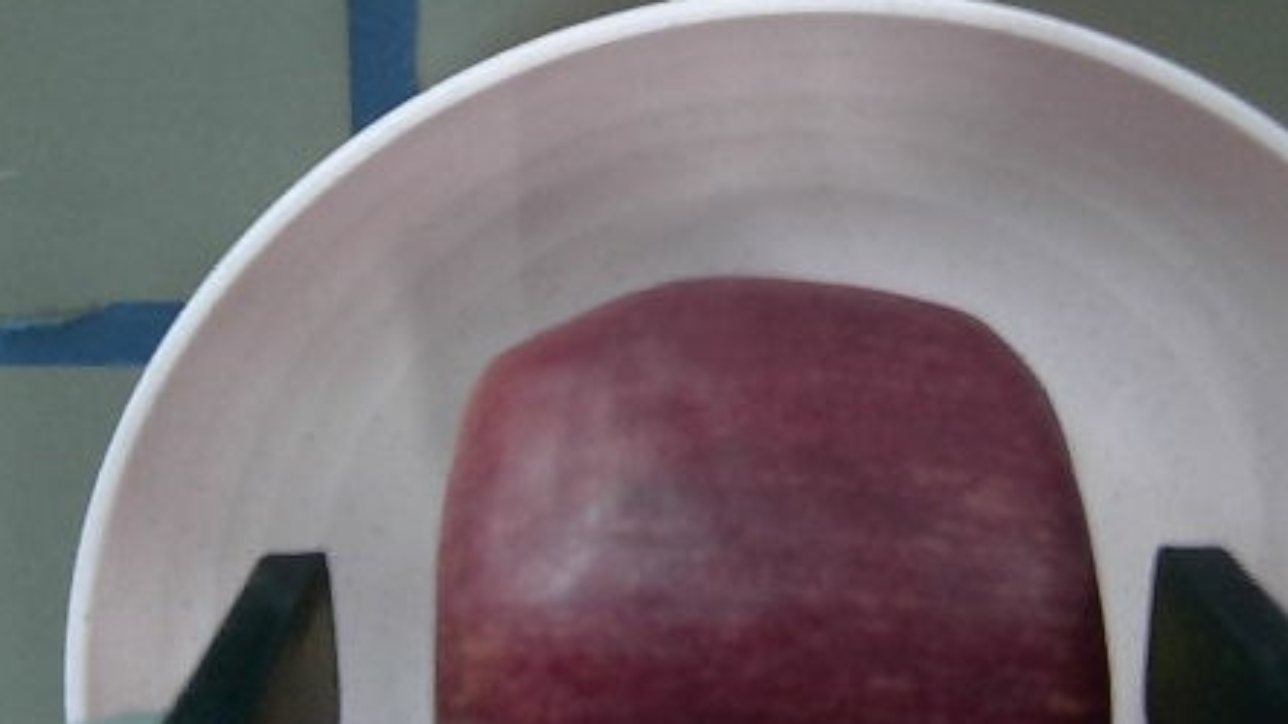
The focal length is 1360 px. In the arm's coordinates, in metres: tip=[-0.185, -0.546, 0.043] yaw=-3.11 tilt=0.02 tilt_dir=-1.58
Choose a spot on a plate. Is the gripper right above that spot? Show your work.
Plate: at (850, 123)
Where the gripper would land: (737, 589)
Gap right in the picture ≈ 0.017 m
Gap up in the picture ≈ 0.052 m
Picture right, in the arm's axes = (cos(yaw), sin(yaw)) = (cos(-3.11), sin(-3.11)) = (-1.000, -0.032)
Picture up, in the arm's axes = (-sin(yaw), cos(yaw)) = (0.032, -1.000)
Move = gap right · picture right + gap up · picture up = 0.017 · (-1.000, -0.032) + 0.052 · (0.032, -1.000) = (-0.015, -0.053) m
Goal = tip + move = (-0.185, -0.546) + (-0.015, -0.053) = (-0.200, -0.599) m
Length of the move = √((-0.015)² + (-0.053)²) = 0.055 m
Lined up (within 0.02 m)? 0.055 ≥ 0.02, so no
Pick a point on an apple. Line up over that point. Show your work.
Apple: at (780, 614)
Where the gripper would land: (737, 589)
Gap right in the picture ≈ 0.002 m
Gap up in the picture ≈ 0.014 m
Picture right, in the arm's axes = (cos(yaw), sin(yaw)) = (cos(-3.11), sin(-3.11)) = (-1.000, -0.032)
Picture up, in the arm's axes = (-sin(yaw), cos(yaw)) = (0.032, -1.000)
Move = gap right · picture right + gap up · picture up = 0.002 · (-1.000, -0.032) + 0.014 · (0.032, -1.000) = (-0.002, -0.014) m
Goal = tip + move = (-0.185, -0.546) + (-0.002, -0.014) = (-0.187, -0.560) m
Length of the move = √((-0.002)² + (-0.014)²) = 0.014 m
Lined up before the move (within 0.02 m)? 0.014 < 0.02, so yes
